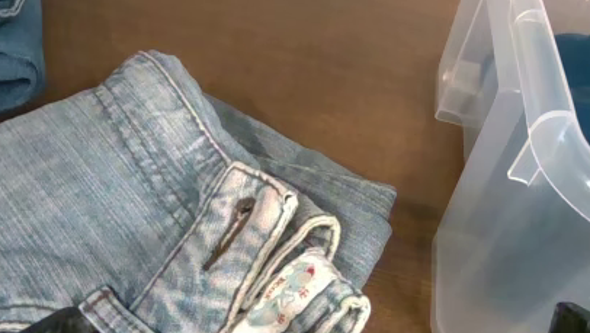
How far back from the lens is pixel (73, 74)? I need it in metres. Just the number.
0.307
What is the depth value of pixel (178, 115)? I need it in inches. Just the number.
8.7
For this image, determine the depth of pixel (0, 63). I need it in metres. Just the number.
0.252
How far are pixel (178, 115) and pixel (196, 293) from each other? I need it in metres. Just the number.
0.087
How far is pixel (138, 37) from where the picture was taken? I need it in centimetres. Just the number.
34.2
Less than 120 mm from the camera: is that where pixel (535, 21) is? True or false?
false
